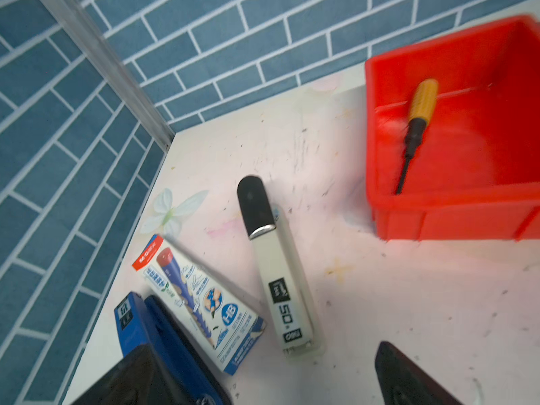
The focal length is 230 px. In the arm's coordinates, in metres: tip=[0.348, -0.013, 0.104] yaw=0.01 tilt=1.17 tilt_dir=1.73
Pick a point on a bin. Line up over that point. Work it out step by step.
Bin: pixel (527, 149)
Going straight down, the gripper lands at: (307, 370)
Offset right in the image ≈ 0.210 m
Offset up in the image ≈ 0.138 m
Image right, in the arm's axes = (cos(yaw), sin(yaw)) = (cos(0.01), sin(0.01)) = (1.000, 0.010)
Image up, in the arm's axes = (-sin(yaw), cos(yaw)) = (-0.010, 1.000)
Move = offset right × image right + offset up × image up = 0.210 × (1.000, 0.010) + 0.138 × (-0.010, 1.000) = (0.209, 0.140) m
Goal = tip + move = (0.348, -0.013) + (0.209, 0.140) = (0.557, 0.127) m
Distance to move = √(0.209² + 0.140²) = 0.252 m
Lined up before the move (within 0.02 m)? 0.252 ≥ 0.02, so no
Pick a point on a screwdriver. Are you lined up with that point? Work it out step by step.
Screwdriver: pixel (424, 102)
Going straight down, the gripper lands at: (307, 370)
Offset right in the image ≈ 0.155 m
Offset up in the image ≈ 0.206 m
Image right, in the arm's axes = (cos(yaw), sin(yaw)) = (cos(0.01), sin(0.01)) = (1.000, 0.010)
Image up, in the arm's axes = (-sin(yaw), cos(yaw)) = (-0.010, 1.000)
Move = offset right × image right + offset up × image up = 0.155 × (1.000, 0.010) + 0.206 × (-0.010, 1.000) = (0.153, 0.208) m
Goal = tip + move = (0.348, -0.013) + (0.153, 0.208) = (0.501, 0.195) m
Distance to move = √(0.153² + 0.208²) = 0.258 m
Lined up (within 0.02 m)? 0.258 ≥ 0.02, so no
